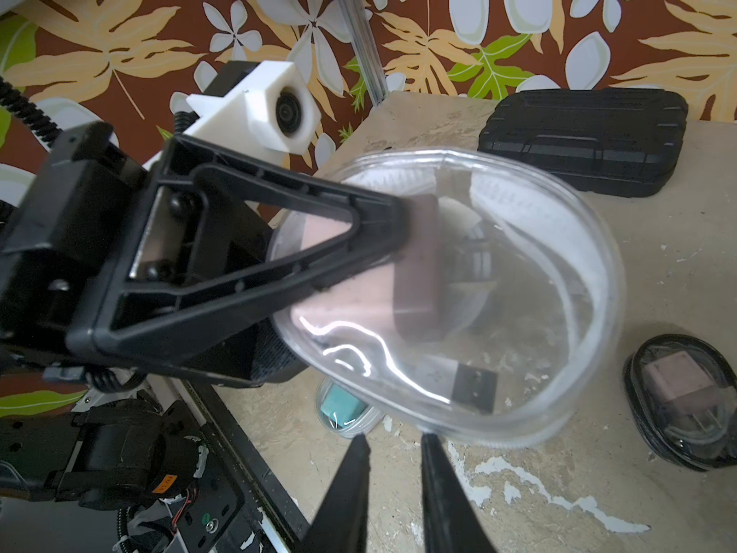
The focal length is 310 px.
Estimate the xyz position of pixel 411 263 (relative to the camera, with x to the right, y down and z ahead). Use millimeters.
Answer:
(12, -4, 86)

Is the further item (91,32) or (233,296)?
(91,32)

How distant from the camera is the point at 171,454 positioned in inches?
15.02

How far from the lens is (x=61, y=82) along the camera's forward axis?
0.444 meters

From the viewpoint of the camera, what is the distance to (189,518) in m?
0.393

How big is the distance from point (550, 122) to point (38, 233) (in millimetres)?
517

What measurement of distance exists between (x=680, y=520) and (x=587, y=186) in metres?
0.353

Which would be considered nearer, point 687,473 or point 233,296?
point 233,296

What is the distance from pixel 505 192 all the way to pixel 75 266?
0.120 metres

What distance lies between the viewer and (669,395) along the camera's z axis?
0.252m

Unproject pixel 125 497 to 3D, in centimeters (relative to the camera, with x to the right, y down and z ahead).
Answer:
(-24.3, 20.7, 33.3)

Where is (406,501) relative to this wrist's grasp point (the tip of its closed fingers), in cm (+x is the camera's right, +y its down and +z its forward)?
(3.3, 16.6, 22.4)

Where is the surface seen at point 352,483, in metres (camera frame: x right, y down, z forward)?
(-0.004, 0.045, 0.074)

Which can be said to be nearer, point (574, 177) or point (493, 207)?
point (493, 207)

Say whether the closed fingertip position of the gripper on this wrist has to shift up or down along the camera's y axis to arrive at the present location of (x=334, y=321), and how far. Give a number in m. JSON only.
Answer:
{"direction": "up", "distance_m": 0.038}

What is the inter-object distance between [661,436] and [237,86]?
380 millimetres

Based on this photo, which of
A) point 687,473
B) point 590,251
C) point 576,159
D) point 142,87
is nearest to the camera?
point 590,251

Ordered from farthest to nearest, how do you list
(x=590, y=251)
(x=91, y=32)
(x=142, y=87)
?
1. (x=142, y=87)
2. (x=91, y=32)
3. (x=590, y=251)

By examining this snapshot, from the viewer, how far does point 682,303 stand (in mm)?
309

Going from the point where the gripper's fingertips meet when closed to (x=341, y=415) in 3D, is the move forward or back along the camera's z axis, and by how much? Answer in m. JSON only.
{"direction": "forward", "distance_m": 0.260}

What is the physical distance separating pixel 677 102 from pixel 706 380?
1.074ft

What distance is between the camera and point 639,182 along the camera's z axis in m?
0.361

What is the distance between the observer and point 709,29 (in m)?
0.361

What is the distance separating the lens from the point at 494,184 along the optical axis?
0.094 m

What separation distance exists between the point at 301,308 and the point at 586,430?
33.2cm

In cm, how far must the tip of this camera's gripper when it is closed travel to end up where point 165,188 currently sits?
10.1

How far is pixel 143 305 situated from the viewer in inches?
3.39
